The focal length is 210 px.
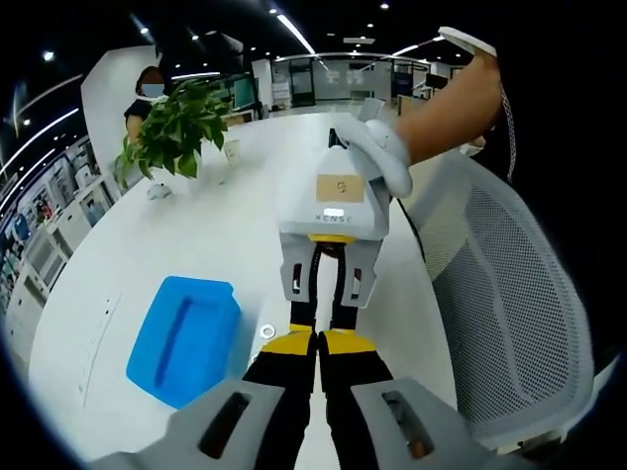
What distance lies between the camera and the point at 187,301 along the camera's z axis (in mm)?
272

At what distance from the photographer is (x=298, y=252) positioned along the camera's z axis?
17.2cm

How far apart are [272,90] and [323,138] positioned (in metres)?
6.233

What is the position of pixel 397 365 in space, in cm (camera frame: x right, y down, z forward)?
(9.5, 14.8, 18.9)

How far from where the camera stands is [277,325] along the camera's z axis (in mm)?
246

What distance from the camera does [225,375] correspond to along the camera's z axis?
192 mm

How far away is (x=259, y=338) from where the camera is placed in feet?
0.762

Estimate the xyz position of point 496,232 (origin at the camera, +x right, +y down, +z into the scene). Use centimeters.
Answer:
(25.3, -0.4, 20.7)

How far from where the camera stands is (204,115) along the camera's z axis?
44.7 cm

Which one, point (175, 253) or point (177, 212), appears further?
point (177, 212)

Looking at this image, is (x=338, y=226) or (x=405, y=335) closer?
(x=338, y=226)

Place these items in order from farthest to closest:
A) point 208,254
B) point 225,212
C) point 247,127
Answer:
point 247,127 > point 225,212 > point 208,254

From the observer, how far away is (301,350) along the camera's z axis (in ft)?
0.276

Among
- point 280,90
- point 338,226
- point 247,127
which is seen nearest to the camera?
point 338,226

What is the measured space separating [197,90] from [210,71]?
220.56 inches

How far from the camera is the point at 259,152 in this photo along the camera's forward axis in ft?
2.539

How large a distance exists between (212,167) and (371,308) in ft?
2.471

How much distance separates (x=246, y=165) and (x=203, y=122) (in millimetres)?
246

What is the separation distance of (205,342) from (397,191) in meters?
0.277

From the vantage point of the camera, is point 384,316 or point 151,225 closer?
point 384,316

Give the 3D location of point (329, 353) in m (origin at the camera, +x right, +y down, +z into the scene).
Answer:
(0.007, 0.051, 0.079)

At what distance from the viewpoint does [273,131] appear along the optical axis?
1.081m

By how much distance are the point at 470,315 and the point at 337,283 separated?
0.719 feet
